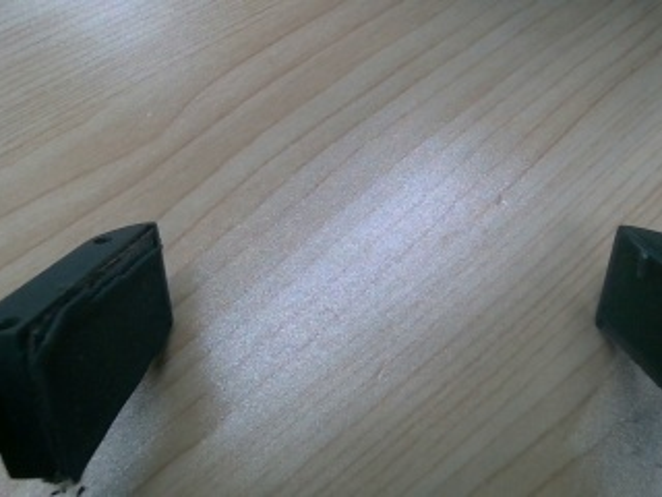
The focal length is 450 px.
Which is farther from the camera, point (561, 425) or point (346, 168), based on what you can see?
point (346, 168)

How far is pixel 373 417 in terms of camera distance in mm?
90

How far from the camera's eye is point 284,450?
88 millimetres

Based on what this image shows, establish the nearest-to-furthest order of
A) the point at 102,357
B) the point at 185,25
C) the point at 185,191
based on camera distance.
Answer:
the point at 102,357 < the point at 185,191 < the point at 185,25

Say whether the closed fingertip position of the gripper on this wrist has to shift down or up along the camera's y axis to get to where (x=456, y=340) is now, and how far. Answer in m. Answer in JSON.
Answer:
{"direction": "down", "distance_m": 0.018}

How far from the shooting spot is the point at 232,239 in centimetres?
10.6

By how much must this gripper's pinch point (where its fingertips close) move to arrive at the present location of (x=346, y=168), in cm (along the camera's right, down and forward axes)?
(-1.2, -2.2, 0.1)

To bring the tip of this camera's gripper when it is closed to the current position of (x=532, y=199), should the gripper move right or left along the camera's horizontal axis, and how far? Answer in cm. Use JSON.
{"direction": "right", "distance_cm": 3.3}

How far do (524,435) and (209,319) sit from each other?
2.73 inches

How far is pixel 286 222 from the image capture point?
10.7 cm

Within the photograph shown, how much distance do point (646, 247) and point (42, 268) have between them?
12.1 centimetres

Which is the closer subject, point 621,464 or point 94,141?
point 621,464

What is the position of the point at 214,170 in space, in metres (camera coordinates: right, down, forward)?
(-0.029, -0.019, 0.113)

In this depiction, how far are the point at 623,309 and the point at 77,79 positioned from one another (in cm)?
14.2

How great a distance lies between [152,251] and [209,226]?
2.8 centimetres

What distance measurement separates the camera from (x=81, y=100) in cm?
12.3

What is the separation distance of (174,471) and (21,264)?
5.9 cm

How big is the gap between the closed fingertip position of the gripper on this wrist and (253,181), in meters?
0.04

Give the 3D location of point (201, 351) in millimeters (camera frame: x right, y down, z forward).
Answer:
(-27, 22, 96)

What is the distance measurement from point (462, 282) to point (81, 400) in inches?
2.95

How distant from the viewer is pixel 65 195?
4.39 inches

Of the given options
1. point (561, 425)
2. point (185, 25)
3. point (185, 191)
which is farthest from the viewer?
point (185, 25)

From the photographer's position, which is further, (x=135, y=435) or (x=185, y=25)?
(x=185, y=25)

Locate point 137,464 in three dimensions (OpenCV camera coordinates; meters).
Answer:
(-0.037, 0.042, 0.088)

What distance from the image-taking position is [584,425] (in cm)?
8.8

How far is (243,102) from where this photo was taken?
0.12m

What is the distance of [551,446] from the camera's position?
0.284 feet
